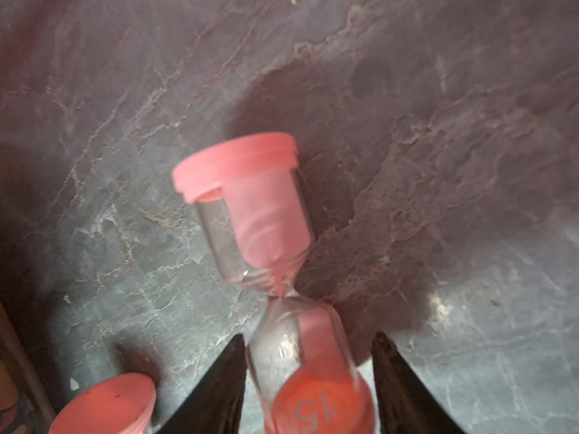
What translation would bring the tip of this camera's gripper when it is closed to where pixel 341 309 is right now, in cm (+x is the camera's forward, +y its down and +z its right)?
(1.4, -1.0, 1.6)

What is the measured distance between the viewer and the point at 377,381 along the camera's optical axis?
88 mm

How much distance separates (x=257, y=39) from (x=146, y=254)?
117mm

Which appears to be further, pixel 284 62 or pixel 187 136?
pixel 187 136

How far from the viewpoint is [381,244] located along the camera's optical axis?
9.9cm

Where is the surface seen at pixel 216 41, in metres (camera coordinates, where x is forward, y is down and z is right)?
(0.109, -0.073, -0.032)

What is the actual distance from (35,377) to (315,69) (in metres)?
0.250

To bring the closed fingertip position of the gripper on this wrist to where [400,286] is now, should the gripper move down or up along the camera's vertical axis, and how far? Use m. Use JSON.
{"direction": "up", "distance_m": 0.022}

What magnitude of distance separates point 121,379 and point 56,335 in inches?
2.63

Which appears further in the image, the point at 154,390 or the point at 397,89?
the point at 154,390

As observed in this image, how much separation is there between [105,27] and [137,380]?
0.179m

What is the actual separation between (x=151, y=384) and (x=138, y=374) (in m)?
0.012

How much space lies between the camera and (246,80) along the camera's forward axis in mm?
108

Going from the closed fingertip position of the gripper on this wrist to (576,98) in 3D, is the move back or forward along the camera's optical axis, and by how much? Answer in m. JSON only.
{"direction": "back", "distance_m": 0.023}

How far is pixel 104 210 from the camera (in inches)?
5.74

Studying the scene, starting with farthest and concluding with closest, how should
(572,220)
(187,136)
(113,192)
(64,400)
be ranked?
(64,400) → (113,192) → (187,136) → (572,220)

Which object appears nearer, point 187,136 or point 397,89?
point 397,89

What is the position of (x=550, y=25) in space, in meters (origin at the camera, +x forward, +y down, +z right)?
(0.072, -0.058, 0.085)

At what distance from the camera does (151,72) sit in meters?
0.122

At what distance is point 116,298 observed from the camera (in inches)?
6.04

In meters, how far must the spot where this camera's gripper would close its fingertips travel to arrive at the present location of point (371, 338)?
0.032

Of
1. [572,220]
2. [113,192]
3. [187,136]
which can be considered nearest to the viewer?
[572,220]

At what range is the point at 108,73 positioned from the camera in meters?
0.131

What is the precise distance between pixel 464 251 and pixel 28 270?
257 millimetres

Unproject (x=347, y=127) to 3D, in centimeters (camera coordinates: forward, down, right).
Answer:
(9.7, -3.4, 2.4)

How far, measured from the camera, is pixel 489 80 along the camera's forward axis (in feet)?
0.261

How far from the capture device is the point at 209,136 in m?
0.117
